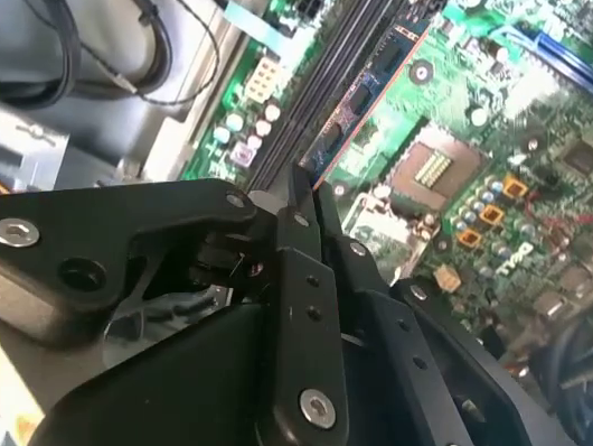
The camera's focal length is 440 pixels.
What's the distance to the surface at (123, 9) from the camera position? 21.1 cm
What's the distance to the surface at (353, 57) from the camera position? 20.5 cm
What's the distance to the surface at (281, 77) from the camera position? 20.8 cm
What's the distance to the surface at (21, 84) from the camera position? 20.6 cm
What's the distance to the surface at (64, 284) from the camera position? 6.5 cm
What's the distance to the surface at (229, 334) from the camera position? 7.9 cm
